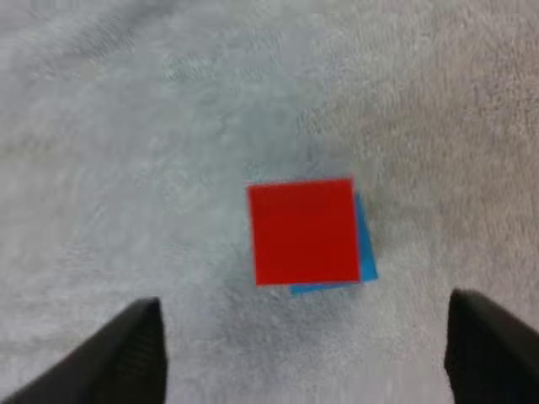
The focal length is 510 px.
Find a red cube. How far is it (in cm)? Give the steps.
Pixel: (303, 231)
Edge pixels: (252, 236), (356, 229)
Apparent size = √((356 − 252)² + (236 − 229)²) = 104 px
Actual size ≈ 3.7 cm
Distance from the camera = focal length × actual size / apparent size = 510 × 3.7 / 104 = 18.1 cm
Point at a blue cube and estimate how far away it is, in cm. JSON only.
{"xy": [368, 253], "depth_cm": 22.0}
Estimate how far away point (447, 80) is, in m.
0.24
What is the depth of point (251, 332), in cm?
26.2
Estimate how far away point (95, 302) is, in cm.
26.7
